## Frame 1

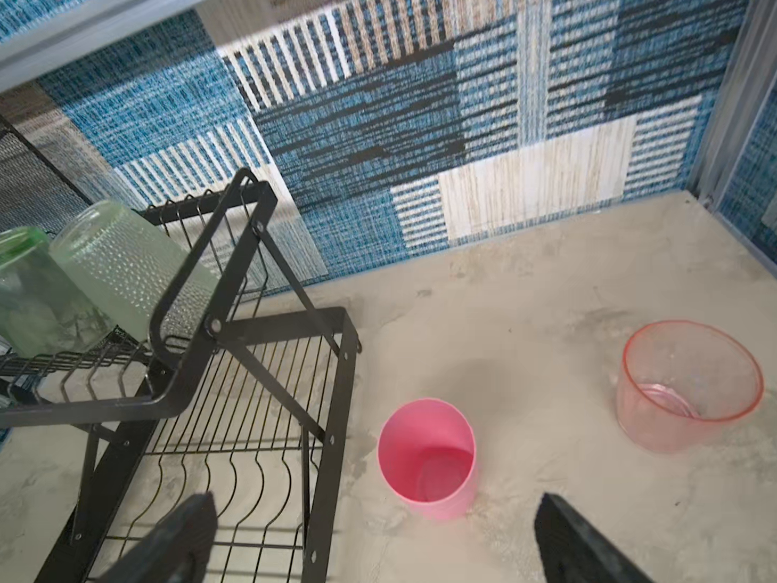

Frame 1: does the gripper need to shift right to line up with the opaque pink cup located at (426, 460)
Yes
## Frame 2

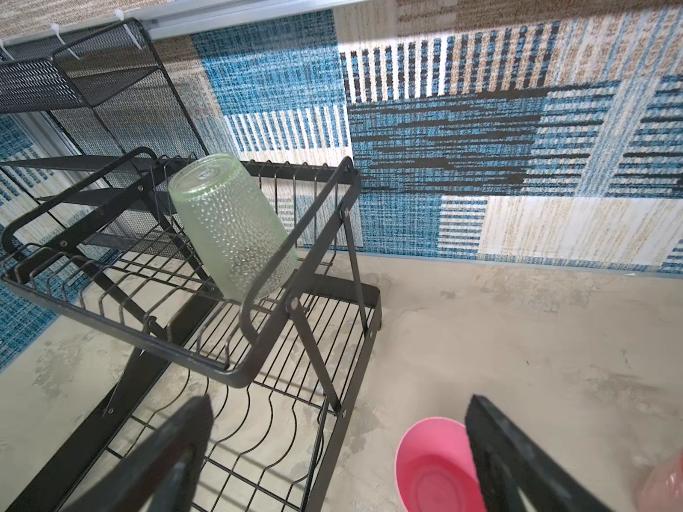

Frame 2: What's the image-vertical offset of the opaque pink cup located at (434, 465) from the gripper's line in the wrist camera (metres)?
Down: 0.241 metres
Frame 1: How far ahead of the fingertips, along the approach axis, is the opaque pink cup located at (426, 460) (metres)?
0.207 metres
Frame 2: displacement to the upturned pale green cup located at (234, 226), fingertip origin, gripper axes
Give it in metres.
Left: 0.074 metres / up: 0.008 metres / forward: 0.136 metres
